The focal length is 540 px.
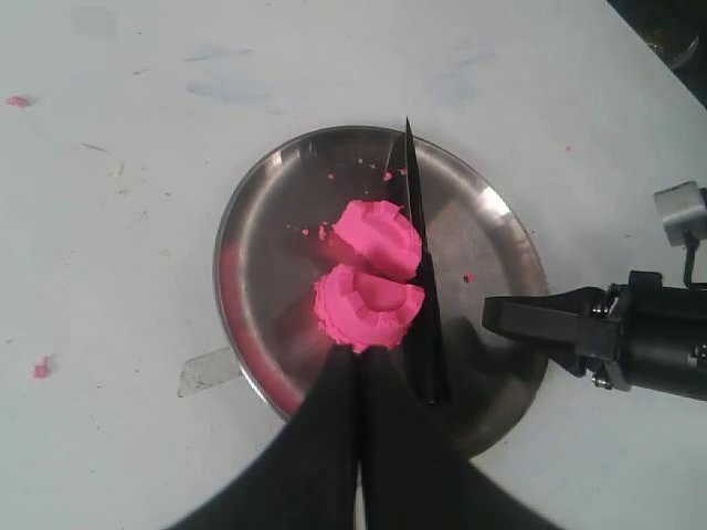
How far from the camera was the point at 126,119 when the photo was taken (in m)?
0.40

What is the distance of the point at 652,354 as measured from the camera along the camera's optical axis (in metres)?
0.29

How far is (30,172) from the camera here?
0.36 meters

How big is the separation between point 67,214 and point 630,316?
1.126 ft

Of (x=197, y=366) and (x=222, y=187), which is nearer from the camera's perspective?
(x=197, y=366)

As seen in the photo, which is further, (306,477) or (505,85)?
(505,85)

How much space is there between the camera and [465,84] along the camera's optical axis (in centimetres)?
53.4

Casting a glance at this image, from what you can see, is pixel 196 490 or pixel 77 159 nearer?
pixel 196 490

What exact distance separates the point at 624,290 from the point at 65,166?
0.35m

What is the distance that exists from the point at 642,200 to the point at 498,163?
0.521ft

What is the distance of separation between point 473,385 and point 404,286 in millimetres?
89

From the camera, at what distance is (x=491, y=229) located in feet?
1.49

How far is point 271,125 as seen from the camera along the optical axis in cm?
43.7

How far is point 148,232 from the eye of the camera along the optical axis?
36.5 cm

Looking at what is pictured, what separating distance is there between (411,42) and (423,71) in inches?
1.43

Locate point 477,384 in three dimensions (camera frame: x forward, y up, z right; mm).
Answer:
(390, -103, 90)

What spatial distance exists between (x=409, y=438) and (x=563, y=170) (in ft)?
1.62

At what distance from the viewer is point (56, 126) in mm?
377

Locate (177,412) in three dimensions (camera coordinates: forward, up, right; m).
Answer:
(0.322, -0.101, -0.103)

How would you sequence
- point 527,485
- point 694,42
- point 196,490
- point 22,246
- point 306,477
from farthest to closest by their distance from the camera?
point 694,42 > point 527,485 > point 22,246 > point 196,490 > point 306,477

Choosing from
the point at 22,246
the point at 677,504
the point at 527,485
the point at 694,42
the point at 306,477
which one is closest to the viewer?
the point at 306,477

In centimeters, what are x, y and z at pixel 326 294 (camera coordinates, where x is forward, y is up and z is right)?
(36.5, -3.6, -1.7)

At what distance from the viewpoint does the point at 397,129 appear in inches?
18.86
